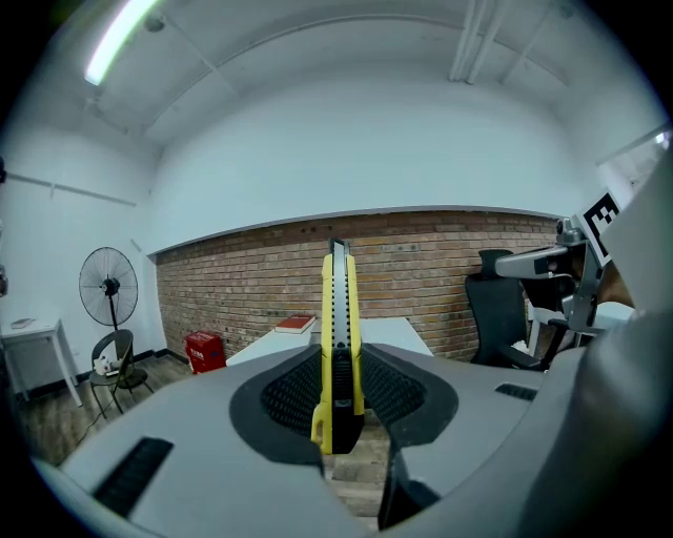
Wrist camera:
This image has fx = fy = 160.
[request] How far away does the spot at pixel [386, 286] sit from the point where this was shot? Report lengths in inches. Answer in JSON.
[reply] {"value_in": 38.2}
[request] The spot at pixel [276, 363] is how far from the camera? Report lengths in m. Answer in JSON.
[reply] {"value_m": 0.076}
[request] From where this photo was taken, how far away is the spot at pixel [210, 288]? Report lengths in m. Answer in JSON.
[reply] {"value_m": 1.204}
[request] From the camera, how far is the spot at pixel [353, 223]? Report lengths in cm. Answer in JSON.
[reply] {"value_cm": 100.9}
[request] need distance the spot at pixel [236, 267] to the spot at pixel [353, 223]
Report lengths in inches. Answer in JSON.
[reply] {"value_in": 38.6}
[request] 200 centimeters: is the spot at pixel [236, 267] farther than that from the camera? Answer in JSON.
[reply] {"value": false}
